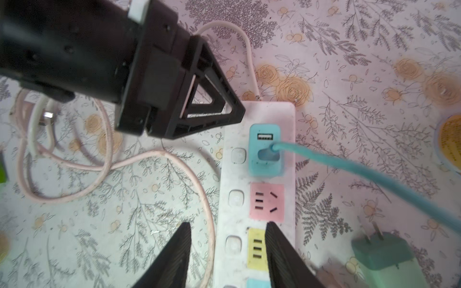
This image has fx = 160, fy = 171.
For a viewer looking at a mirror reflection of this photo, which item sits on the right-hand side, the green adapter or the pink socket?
the pink socket
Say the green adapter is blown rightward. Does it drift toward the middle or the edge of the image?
the edge
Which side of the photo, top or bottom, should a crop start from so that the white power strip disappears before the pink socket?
top
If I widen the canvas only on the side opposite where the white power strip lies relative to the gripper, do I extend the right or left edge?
left
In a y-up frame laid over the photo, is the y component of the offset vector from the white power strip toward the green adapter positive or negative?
negative
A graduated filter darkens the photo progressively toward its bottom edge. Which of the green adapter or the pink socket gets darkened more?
the green adapter
